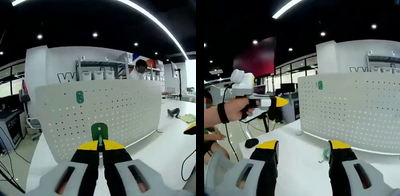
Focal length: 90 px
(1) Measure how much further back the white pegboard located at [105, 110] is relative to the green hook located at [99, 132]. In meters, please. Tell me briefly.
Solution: By about 0.22 meters.
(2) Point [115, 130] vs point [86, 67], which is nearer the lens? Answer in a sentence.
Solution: The closer one is point [115, 130].
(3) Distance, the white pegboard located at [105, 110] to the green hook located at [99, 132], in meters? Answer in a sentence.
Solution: My estimate is 0.23 meters.
